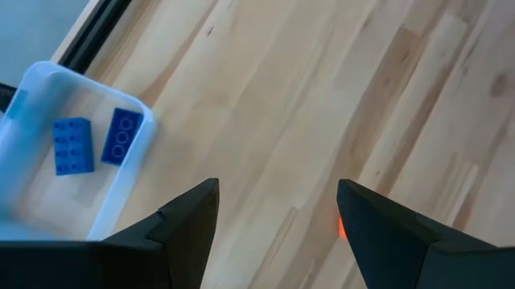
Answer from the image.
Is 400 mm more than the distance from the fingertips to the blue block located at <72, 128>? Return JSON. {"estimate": true}
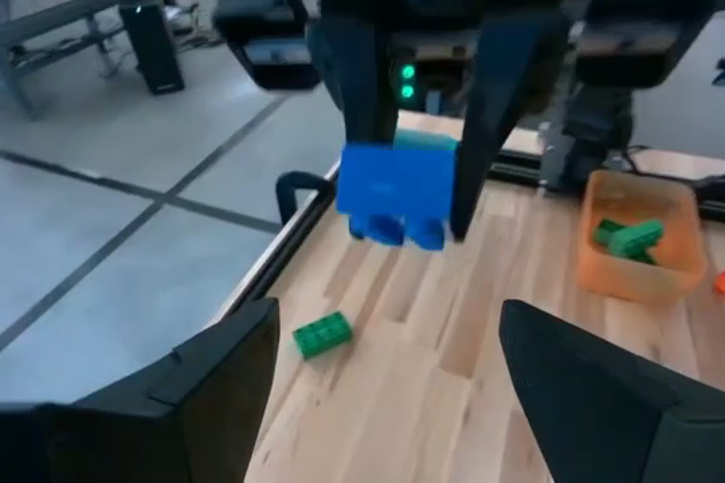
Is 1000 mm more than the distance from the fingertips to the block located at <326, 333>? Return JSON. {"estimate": true}
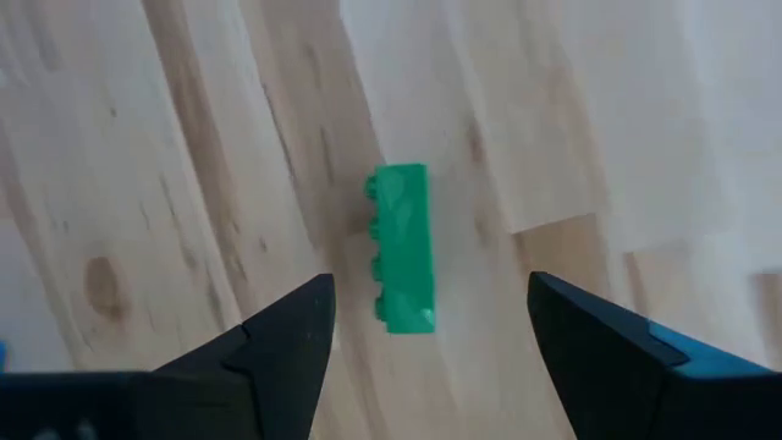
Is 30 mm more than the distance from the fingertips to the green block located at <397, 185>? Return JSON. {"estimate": false}
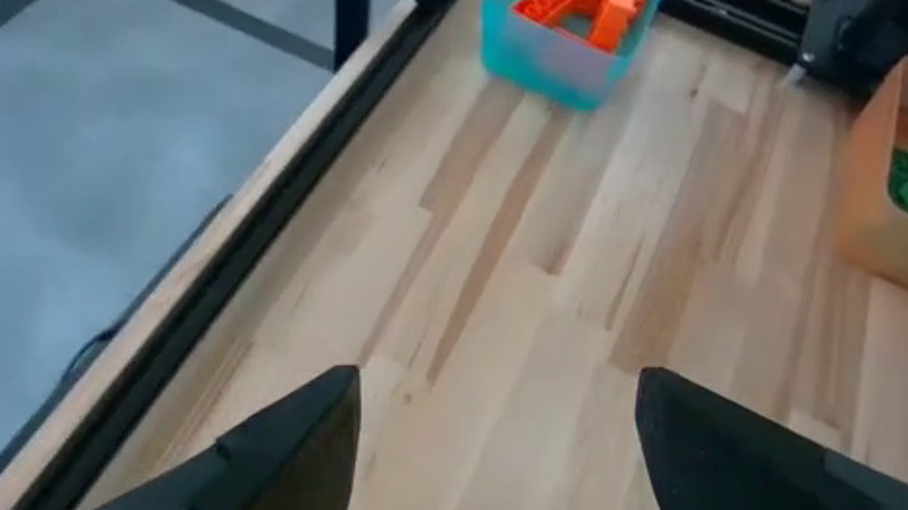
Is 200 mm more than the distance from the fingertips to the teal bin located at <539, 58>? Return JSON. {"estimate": false}
